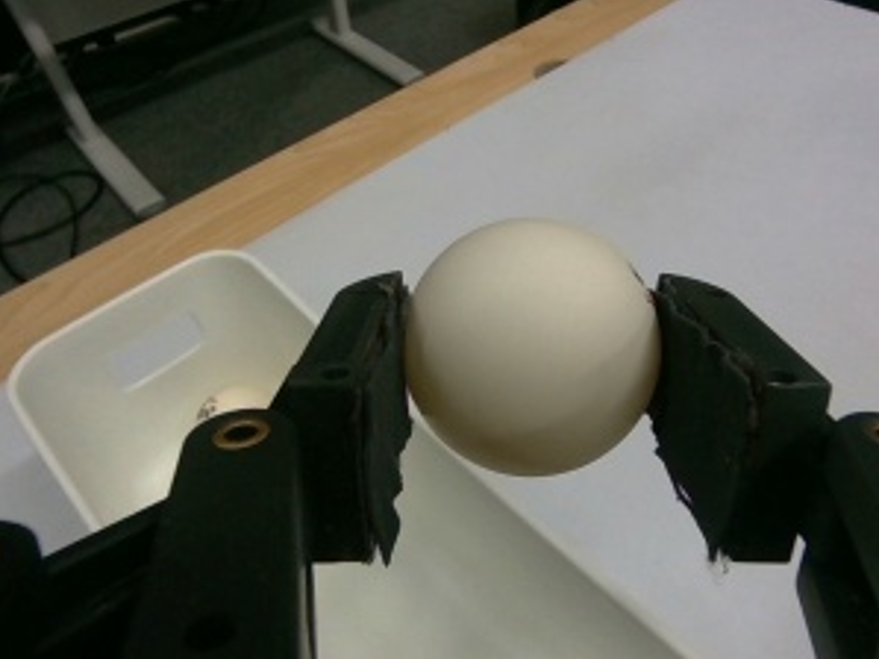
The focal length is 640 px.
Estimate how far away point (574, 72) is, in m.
0.532
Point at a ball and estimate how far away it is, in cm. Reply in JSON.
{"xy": [533, 330], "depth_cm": 9.1}
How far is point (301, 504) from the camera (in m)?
0.062
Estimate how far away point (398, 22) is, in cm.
193.2
